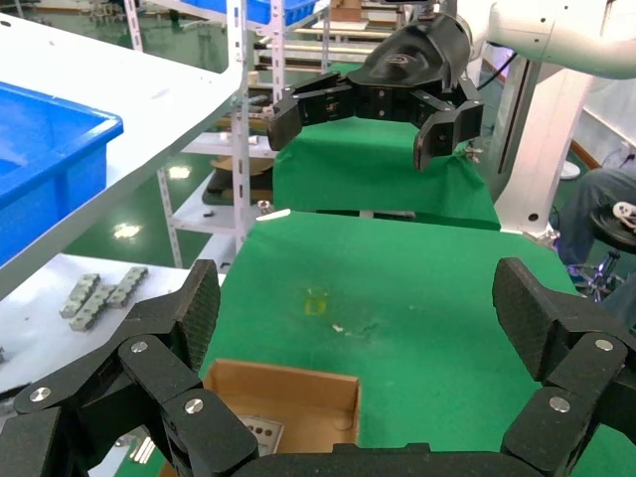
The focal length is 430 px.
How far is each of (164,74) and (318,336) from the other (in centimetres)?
48.7

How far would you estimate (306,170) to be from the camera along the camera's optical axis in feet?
4.56

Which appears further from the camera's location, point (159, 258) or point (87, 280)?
point (159, 258)

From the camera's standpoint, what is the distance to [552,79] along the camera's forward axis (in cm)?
161.8

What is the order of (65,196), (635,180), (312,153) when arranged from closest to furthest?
(65,196), (312,153), (635,180)

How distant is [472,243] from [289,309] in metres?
0.40

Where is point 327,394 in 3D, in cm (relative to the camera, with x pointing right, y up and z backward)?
(1.1, -18.6, -51.2)

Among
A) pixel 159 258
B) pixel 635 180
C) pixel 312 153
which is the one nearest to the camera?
pixel 312 153

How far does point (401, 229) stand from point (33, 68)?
68.8 cm

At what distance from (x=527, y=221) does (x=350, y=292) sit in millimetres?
1555

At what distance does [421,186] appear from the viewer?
1.39 meters

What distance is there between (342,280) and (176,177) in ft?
7.86

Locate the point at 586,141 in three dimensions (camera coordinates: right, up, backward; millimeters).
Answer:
(2140, 772, -3394)

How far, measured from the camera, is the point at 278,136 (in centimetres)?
30.7

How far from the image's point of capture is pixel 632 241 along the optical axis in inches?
64.18

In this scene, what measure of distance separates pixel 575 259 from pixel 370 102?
6.753ft

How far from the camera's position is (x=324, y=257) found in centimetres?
78.6

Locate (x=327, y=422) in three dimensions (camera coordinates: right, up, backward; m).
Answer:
(0.011, -0.219, -0.508)

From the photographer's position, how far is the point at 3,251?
0.945ft

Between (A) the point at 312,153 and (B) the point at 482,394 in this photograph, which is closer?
(B) the point at 482,394

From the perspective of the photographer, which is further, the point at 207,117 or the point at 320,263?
the point at 320,263

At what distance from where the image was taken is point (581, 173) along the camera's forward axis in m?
3.19

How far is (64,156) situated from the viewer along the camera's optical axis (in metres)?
0.32
